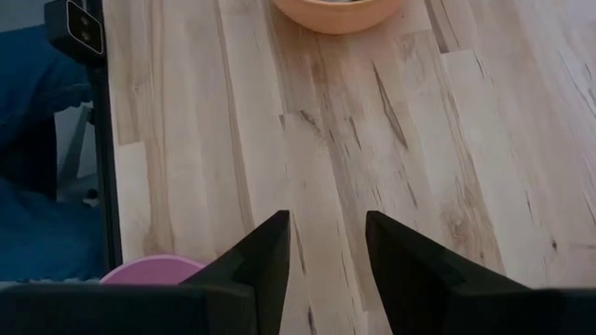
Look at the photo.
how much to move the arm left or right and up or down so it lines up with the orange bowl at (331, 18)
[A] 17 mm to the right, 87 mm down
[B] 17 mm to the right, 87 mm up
B
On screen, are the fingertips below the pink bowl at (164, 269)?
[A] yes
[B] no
B
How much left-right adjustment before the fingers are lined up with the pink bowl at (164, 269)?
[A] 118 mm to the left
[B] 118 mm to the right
A
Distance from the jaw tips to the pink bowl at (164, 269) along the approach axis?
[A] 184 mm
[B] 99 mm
B
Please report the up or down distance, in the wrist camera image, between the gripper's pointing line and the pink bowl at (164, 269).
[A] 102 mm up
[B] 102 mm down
B
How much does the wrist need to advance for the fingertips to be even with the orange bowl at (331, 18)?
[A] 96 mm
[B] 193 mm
B
